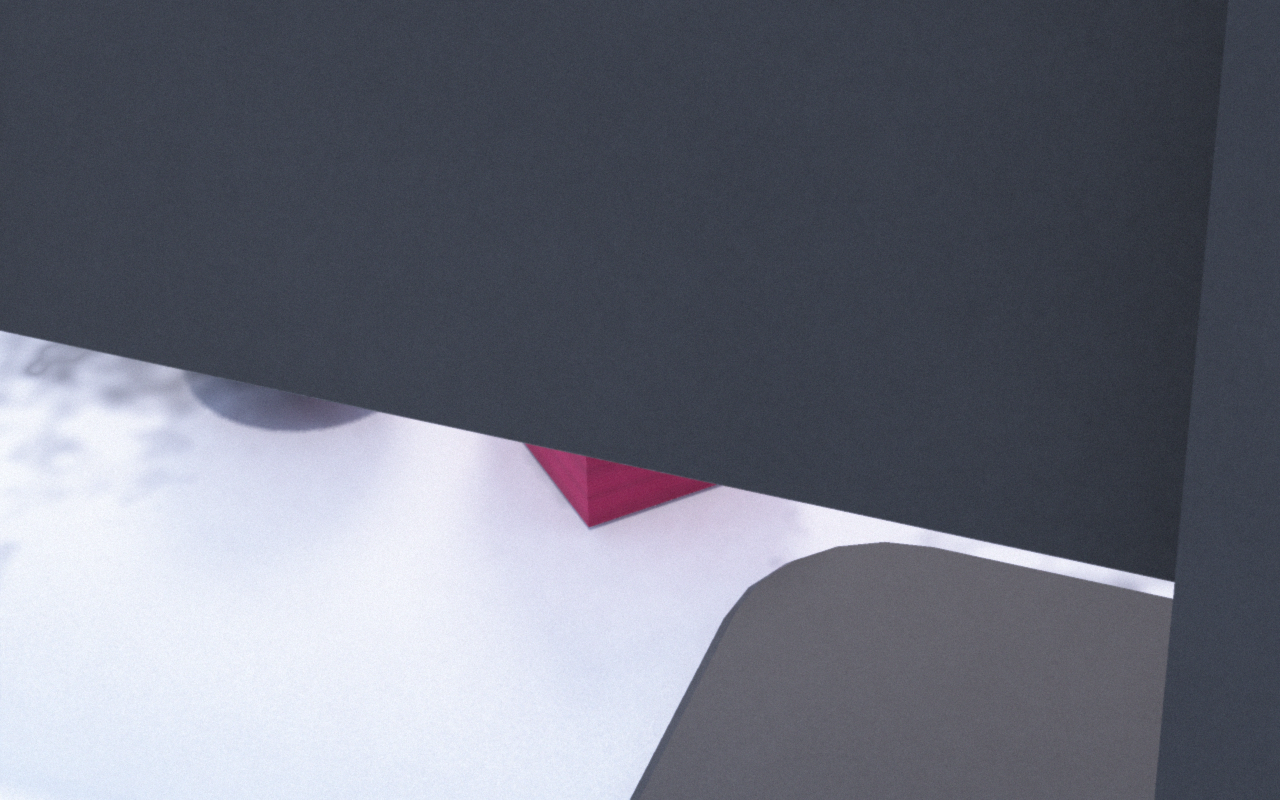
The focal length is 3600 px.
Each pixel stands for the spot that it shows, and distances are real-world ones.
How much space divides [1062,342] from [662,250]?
1.87 inches

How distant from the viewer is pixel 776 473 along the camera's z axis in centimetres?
43.0

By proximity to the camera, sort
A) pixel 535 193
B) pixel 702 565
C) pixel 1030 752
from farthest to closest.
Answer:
pixel 702 565, pixel 1030 752, pixel 535 193

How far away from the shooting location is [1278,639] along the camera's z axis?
1.256ft

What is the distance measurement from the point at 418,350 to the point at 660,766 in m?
0.096

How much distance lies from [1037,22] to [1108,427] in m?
0.053

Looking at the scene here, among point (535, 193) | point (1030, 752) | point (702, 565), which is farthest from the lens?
point (702, 565)

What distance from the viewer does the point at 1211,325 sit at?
362mm

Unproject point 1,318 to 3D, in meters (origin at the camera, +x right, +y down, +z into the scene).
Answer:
(-0.082, -0.010, 0.460)

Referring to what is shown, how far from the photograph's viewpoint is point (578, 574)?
0.558m

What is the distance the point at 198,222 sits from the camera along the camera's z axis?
1.438ft

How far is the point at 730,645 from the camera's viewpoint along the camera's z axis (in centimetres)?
52.9

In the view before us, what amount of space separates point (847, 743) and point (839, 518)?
0.205 ft

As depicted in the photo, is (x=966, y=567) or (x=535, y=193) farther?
(x=966, y=567)

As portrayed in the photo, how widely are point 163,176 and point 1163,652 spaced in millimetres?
174

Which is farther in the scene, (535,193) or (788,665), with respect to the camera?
(788,665)

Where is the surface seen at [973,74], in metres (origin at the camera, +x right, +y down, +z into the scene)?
(0.036, -0.035, 0.386)

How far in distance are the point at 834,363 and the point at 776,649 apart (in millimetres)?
119

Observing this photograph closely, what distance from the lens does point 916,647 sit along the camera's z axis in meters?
0.528

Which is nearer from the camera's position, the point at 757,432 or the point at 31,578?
the point at 757,432

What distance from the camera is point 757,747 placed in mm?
512

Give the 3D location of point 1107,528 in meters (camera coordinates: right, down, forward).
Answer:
(0.054, 0.015, 0.417)

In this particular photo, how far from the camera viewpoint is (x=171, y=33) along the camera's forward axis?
422 millimetres
